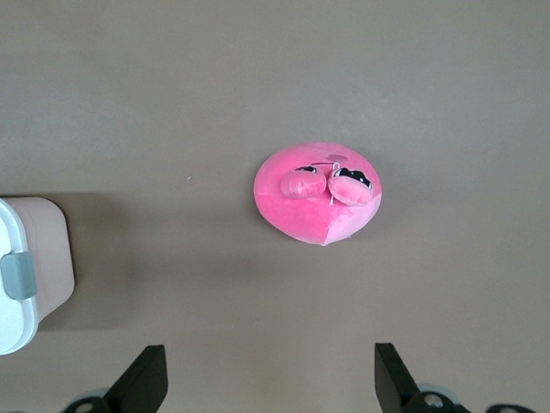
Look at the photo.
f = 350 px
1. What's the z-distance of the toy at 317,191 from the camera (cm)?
Around 41.5 centimeters.
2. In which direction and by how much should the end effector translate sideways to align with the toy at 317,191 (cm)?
4.0 centimeters right or so.
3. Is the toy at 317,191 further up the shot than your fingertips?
Yes.
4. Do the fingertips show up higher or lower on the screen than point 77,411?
The fingertips are higher in the picture.
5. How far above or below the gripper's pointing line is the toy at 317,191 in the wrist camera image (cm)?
6.4 centimeters up in the tool frame.
